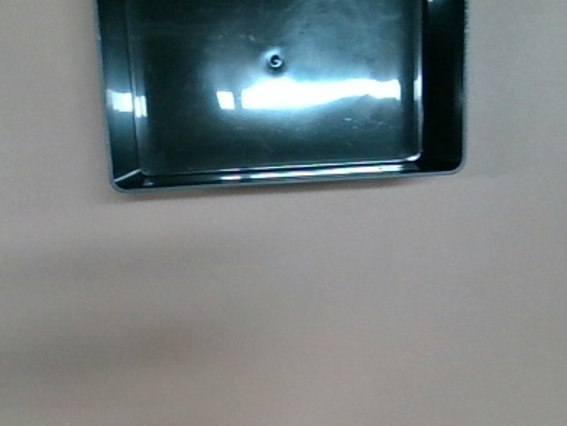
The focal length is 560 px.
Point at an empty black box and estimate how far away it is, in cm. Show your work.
Location: (446, 58)
Opposite edges: (101, 59), (463, 59)
Size in the image = 463 − 101 = 362 px
True size ≈ 33.9 cm
Distance from the camera = focal length × true size ÷ size in the image = 560 × 33.9 ÷ 362 = 52.4 cm
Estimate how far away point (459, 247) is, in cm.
61.0
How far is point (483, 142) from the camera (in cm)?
58.7
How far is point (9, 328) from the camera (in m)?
0.641
